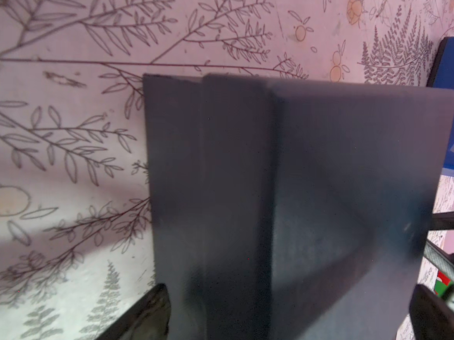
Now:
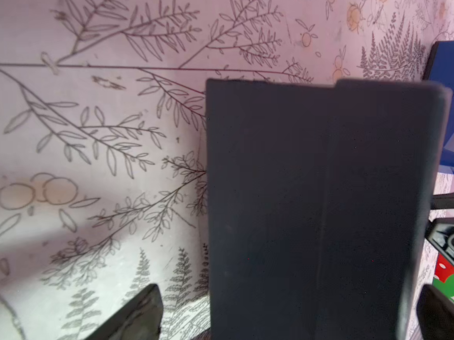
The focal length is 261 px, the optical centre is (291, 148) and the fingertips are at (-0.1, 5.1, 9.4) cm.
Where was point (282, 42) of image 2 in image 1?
[273, 36]
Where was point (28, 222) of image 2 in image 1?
out of view
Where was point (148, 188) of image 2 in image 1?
[116, 195]
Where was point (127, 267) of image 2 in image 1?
[93, 281]
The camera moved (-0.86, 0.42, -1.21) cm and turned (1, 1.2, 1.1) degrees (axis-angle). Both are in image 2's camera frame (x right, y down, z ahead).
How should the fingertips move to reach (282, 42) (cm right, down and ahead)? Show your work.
Same point in image 1: (273, 36)
Lens distortion: small
With the camera's turn undone = (273, 36) rotated by (-1, -1.2, -1.1) degrees = (266, 42)
Shift in x = 266 − 282 = -16 px
Pixels from centre = 266 − 291 = -25 px
Depth = (focal length × move right − pixels from centre × move ahead) / shift = (261 × (-0.86) − (-25) × (-1.21)) / (-16) = (-224.46 − 30.25) / (-16) = -254.71 / (-16) = 15.9 cm
Right of the camera ≈ -0.5 cm
Down from the camera ≈ -6.1 cm
From the fingertips = (right, down, depth) − fingertips = (-0.5, -6.1, 15.9) − (-0.1, 5.1, 9.4) = (-0.4, -11.2, 6.5) cm
Between the fingers? no
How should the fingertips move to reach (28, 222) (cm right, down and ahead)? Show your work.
Same point in image 1: out of view, so can't triangulate
Estimated depth ≈ 8.5 cm
Right of the camera = (x − centre x) × depth / focal length = (28 − 291) × 8.5 / 261 = -8.6 cm
Down from the camera = (y − centre y) × depth / focal length = (222 − 148) × 8.5 / 261 = 2.4 cm
From the fingertips = (right, down, depth) − fingertips = (-8.6, 2.4, 8.5) − (-0.1, 5.1, 9.4) = (-8.5, -2.7, -0.9) cm
Between the fingers? no
